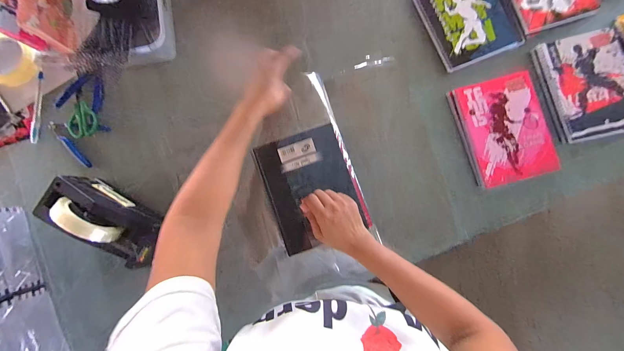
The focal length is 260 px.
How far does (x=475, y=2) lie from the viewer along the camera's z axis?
0.519 meters

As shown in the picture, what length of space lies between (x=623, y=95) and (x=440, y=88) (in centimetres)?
33.9

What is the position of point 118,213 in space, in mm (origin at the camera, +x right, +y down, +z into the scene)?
(-335, 66, 452)

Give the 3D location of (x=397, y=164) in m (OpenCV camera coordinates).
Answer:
(0.170, -0.021, 0.520)

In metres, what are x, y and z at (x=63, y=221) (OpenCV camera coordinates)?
(-0.378, 0.070, 0.399)

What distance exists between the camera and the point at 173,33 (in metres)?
0.539

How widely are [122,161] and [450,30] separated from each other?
28.21 inches

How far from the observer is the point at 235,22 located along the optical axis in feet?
1.776

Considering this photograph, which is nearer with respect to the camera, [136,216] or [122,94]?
[136,216]

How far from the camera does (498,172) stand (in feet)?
1.621

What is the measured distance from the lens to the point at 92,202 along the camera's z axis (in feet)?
1.435

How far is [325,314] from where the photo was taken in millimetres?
310

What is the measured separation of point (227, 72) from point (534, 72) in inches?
24.43

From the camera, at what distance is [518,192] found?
500mm

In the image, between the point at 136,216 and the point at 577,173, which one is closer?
the point at 136,216

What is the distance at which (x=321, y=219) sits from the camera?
1.321 feet

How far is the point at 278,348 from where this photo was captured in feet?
0.881

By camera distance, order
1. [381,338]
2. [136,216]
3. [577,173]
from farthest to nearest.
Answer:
[577,173]
[136,216]
[381,338]

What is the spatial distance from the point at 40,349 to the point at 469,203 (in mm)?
840

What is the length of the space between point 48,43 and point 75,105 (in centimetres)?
11.5

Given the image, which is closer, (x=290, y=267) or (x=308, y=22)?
(x=308, y=22)

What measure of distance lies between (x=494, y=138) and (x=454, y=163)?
84 millimetres

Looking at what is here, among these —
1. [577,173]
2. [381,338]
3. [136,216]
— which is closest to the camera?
[381,338]
